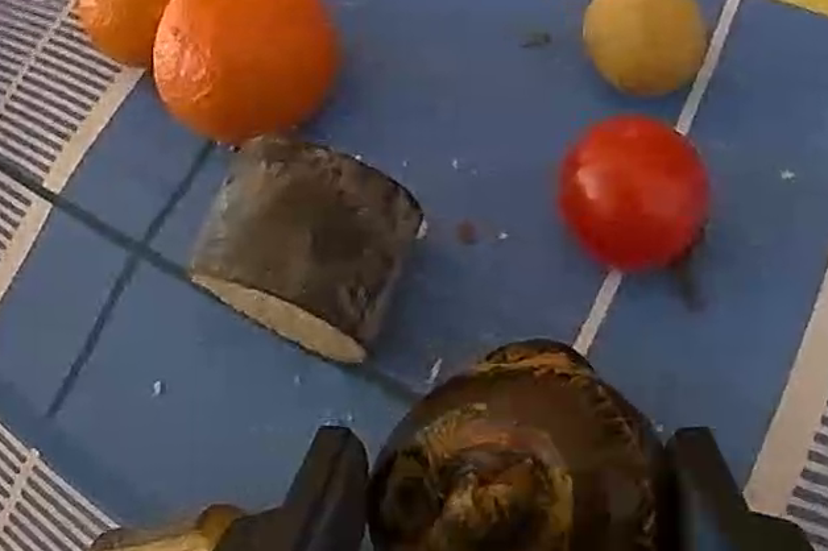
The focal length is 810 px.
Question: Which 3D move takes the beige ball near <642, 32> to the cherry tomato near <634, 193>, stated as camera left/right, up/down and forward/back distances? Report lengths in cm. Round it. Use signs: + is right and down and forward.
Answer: +0, +3, -2

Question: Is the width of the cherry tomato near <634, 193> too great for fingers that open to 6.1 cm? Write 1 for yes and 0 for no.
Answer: 0

